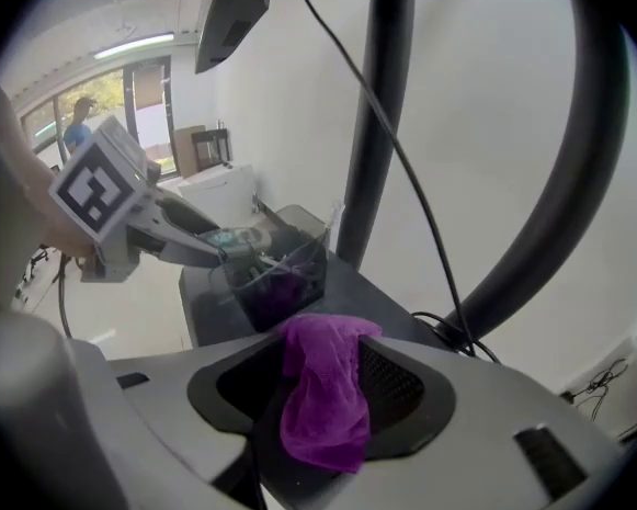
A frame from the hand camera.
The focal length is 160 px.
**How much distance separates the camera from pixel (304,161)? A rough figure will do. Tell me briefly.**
Maybe 88 centimetres.

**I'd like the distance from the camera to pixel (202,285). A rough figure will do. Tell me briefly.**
It's about 22 centimetres away.

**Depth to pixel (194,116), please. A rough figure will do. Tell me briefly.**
Somewhere near 201 centimetres.

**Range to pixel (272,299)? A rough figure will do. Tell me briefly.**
Depth: 16 centimetres.

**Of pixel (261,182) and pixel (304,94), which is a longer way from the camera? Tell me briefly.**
Pixel (261,182) is the more distant one.

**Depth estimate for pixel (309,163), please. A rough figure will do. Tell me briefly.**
It's roughly 85 centimetres from the lens.

